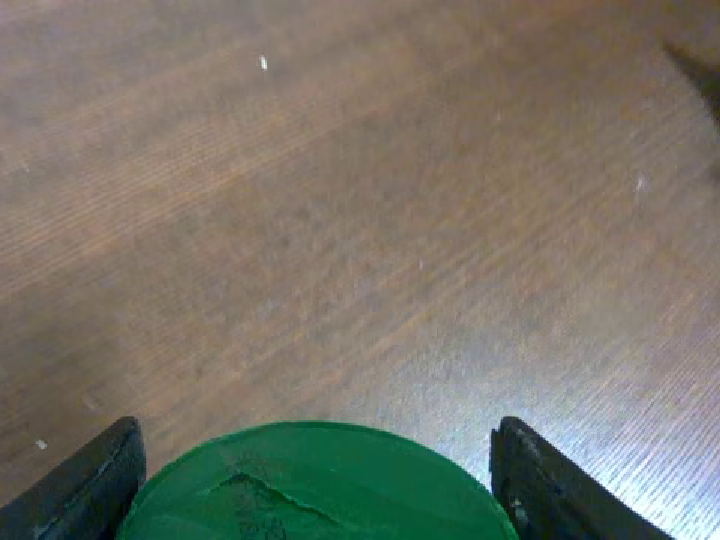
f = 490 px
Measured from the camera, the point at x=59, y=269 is 0.17 m away.
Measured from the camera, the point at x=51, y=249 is 0.17 m away.
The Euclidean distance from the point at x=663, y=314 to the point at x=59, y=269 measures 0.28 m.
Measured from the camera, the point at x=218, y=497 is 0.07 m away.
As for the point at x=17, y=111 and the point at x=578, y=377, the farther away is the point at x=578, y=377.
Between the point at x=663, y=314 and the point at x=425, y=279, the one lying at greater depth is the point at x=663, y=314.
